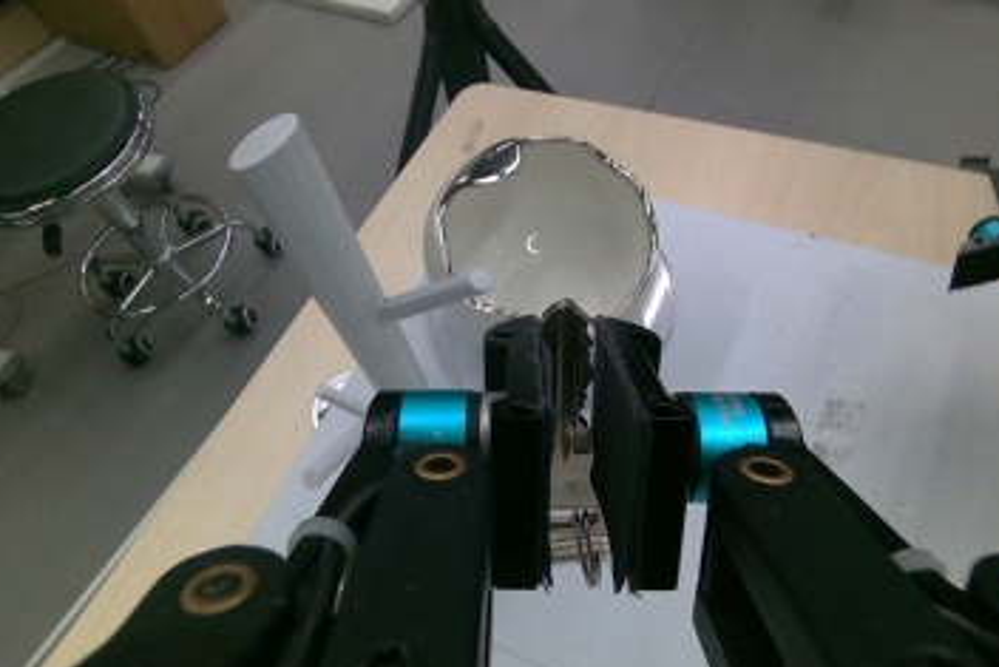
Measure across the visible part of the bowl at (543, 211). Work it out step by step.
Physical span ≈ 13.1 cm
Edges: (423, 242), (656, 235)
Span in the image = √((656 − 423)² + (242 − 235)²) = 233 px
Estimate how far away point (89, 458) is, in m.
1.153
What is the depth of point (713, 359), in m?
0.387
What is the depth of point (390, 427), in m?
0.085
